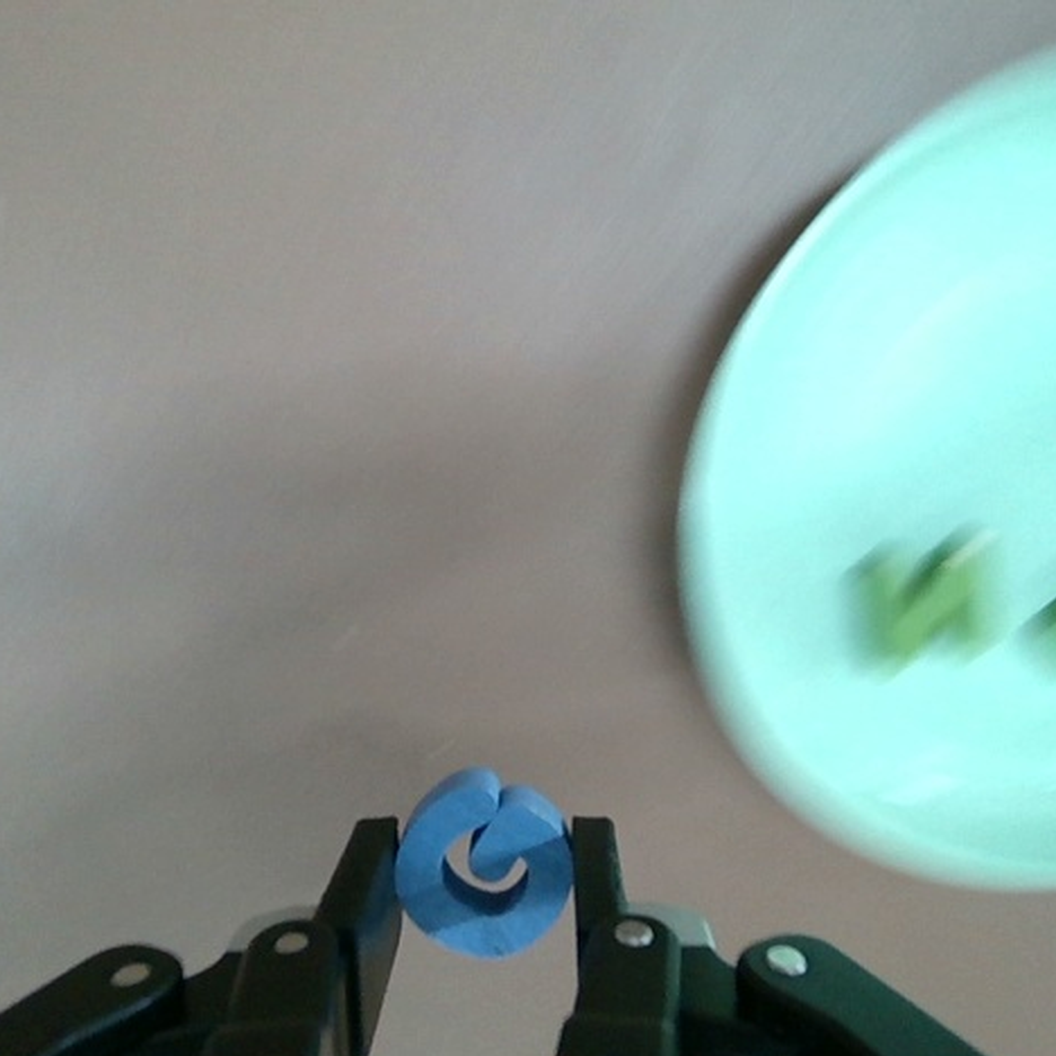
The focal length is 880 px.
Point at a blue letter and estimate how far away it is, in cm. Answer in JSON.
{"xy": [484, 863], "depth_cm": 15.3}
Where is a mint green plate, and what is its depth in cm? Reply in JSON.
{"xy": [874, 520], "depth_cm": 22.4}
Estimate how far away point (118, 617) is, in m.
0.232
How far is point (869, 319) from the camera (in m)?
0.212
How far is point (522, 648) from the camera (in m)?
0.235
